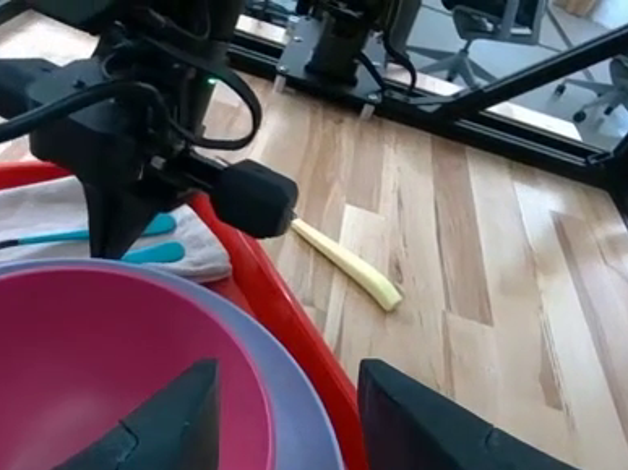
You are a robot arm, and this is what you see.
[request] Gripper needs to go left or right to reach the blue handle at (x=167, y=252)?
[reply] left
[request] I need the approach-axis distance from the fingertips to the blue handle at (x=167, y=252). Report lengths in inches. Leave out the unit.
[reply] 10.3
[request] What lateral offset separates the pink bowl at (x=8, y=378) from the gripper's fingertips? Report lengths in inches. Leave out the unit. Use signs: + is left.
[reply] 4.6
